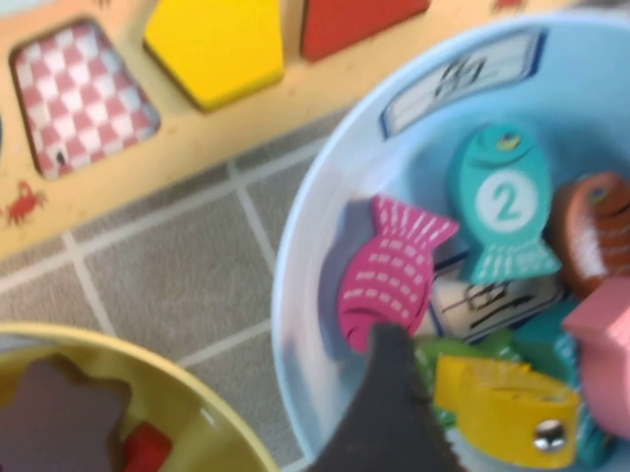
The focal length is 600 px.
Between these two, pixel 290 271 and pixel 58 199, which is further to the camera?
pixel 58 199

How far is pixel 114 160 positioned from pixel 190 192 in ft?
0.07

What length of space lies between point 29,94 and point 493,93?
12.9 cm

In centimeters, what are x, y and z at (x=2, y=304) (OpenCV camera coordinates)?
(-8.9, 1.8, 17.0)

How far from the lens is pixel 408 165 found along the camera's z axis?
166mm

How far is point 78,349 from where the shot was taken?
0.491ft

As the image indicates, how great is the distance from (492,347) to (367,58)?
3.52 inches

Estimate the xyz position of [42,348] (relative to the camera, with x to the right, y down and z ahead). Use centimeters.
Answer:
(-6.7, 2.6, 14.8)

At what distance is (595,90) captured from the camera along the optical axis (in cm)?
14.9

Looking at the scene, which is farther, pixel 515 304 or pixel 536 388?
pixel 515 304

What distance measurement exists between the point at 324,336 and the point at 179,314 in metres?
0.04

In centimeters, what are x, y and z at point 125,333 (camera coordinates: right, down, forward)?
(-5.4, 2.6, 17.1)

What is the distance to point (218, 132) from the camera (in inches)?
6.84

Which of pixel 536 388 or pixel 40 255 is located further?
pixel 40 255

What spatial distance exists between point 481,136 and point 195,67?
8.0 centimetres

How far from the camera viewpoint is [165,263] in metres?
0.17

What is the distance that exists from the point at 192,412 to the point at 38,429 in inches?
1.51

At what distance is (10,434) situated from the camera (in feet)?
0.47

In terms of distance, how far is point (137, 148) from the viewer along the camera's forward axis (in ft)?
0.57

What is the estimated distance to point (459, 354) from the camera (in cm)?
15.7

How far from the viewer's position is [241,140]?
17.4 centimetres
